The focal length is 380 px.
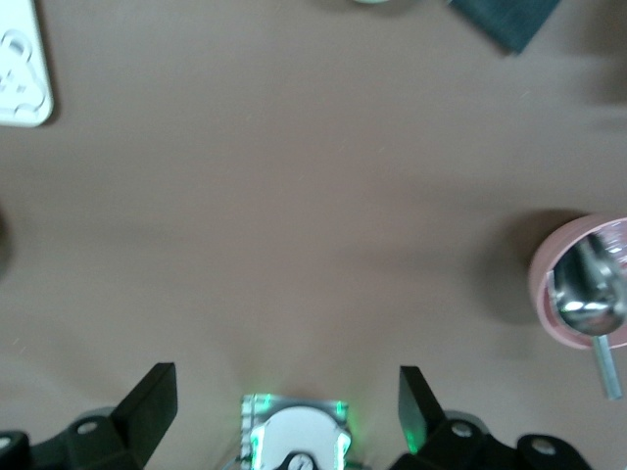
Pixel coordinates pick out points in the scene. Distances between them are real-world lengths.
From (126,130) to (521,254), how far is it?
23.54 inches

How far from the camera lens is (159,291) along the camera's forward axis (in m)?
0.609

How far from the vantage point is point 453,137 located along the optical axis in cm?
51.0

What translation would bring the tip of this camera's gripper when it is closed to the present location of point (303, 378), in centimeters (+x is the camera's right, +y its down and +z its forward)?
(-1.2, 19.1, 50.5)

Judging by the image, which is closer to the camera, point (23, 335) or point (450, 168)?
point (450, 168)

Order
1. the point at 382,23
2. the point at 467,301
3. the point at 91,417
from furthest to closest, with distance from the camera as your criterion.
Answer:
1. the point at 467,301
2. the point at 382,23
3. the point at 91,417

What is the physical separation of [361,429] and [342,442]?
43 mm

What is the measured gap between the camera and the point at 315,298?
1.991 ft

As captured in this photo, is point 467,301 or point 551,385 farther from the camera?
point 551,385

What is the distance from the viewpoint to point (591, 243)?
1.658ft

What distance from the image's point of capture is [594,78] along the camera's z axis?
478 mm

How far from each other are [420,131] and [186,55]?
319 millimetres

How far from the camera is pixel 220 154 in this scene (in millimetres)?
524

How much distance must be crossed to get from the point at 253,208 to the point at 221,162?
0.078m

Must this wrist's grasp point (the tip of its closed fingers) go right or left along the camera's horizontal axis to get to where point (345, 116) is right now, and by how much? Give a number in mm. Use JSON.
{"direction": "right", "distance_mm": 50}

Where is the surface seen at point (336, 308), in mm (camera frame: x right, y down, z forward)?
(33, 117, 614)

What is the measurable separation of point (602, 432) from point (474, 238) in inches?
19.10

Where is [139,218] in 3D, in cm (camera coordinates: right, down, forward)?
(-26.3, -2.7, 56.3)

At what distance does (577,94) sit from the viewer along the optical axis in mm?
486

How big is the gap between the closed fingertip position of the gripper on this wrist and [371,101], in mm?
415

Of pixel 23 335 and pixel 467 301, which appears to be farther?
pixel 23 335

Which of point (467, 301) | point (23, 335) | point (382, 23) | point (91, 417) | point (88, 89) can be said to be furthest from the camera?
point (23, 335)

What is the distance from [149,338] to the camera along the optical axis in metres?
0.644

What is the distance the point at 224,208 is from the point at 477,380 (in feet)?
1.713

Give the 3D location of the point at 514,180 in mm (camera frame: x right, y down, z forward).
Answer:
(279, -79, 530)

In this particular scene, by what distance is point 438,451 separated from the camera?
96 millimetres

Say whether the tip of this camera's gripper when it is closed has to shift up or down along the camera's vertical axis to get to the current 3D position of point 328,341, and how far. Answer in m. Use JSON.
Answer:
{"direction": "down", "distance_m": 0.116}
